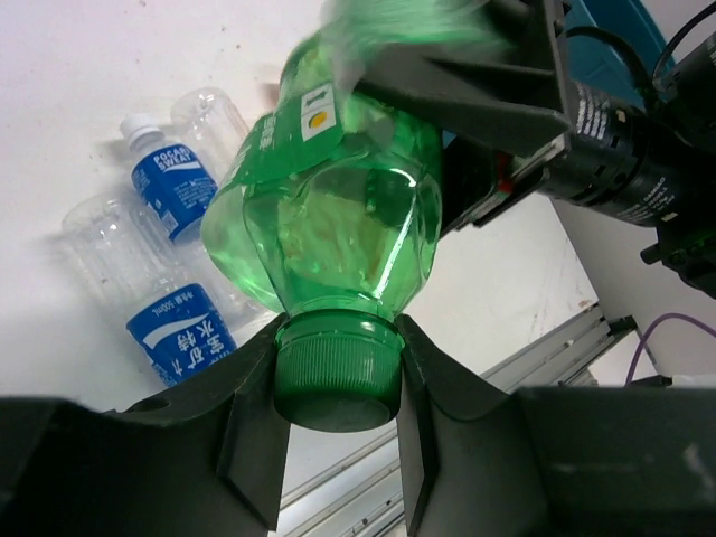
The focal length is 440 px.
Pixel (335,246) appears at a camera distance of 12.8 cm.
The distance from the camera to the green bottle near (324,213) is 13.2 cm.
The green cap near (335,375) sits 10.1 cm from the camera.
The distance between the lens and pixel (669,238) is 23.9 cm.
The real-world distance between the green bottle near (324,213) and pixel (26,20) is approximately 45.5 cm.
